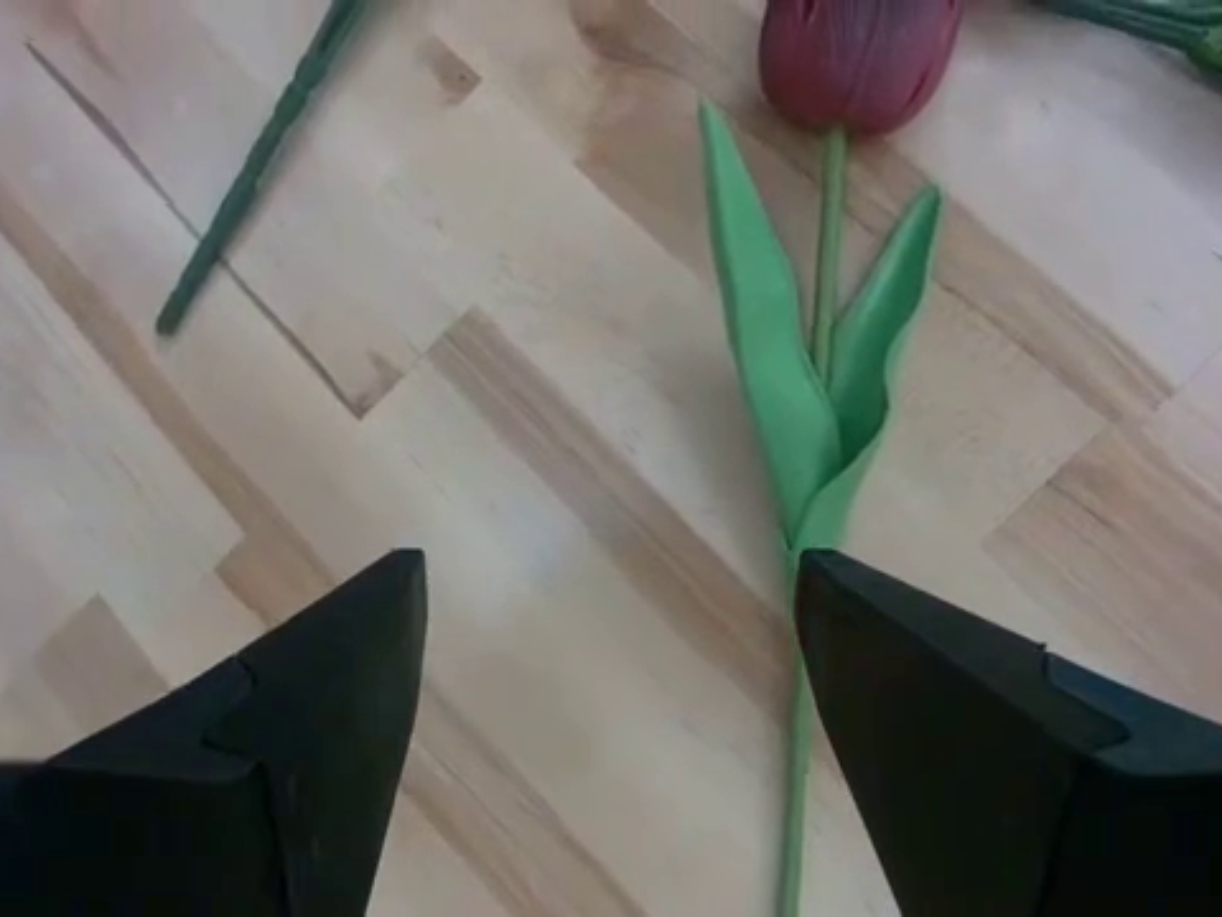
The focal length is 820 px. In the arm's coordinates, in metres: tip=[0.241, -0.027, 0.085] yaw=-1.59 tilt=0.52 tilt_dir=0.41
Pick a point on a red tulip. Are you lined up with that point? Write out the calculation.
Red tulip: pixel (854, 52)
Going straight down, the gripper lands at: (684, 566)
Gap right in the picture ≈ 0.039 m
Gap up in the picture ≈ 0.110 m
Picture right, in the arm's axes = (cos(yaw), sin(yaw)) = (cos(-1.59), sin(-1.59)) = (-0.019, -1.000)
Picture up, in the arm's axes = (-sin(yaw), cos(yaw)) = (1.000, -0.019)
Move = gap right * picture right + gap up * picture up = 0.039 * (-0.019, -1.000) + 0.110 * (1.000, -0.019) = (0.109, -0.041) m
Target = tip + move = (0.241, -0.027) + (0.109, -0.041) = (0.350, -0.068) m
Length of the move = sqrt(0.109^2 + (-0.041)^2) = 0.116 m
Lined up (within 0.02 m)? 0.116 >= 0.02, so no
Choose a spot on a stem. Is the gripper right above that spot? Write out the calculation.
Stem: pixel (831, 205)
Going straight down, the gripper lands at: (684, 566)
Gap right in the picture ≈ 0.035 m
Gap up in the picture ≈ 0.086 m
Picture right, in the arm's axes = (cos(yaw), sin(yaw)) = (cos(-1.59), sin(-1.59)) = (-0.019, -1.000)
Picture up, in the arm's axes = (-sin(yaw), cos(yaw)) = (1.000, -0.019)
Move = gap right * picture right + gap up * picture up = 0.035 * (-0.019, -1.000) + 0.086 * (1.000, -0.019) = (0.085, -0.037) m
Target = tip + move = (0.241, -0.027) + (0.085, -0.037) = (0.326, -0.064) m
Length of the move = sqrt(0.085^2 + (-0.037)^2) = 0.093 m
Lined up (within 0.02 m)? 0.093 >= 0.02, so no
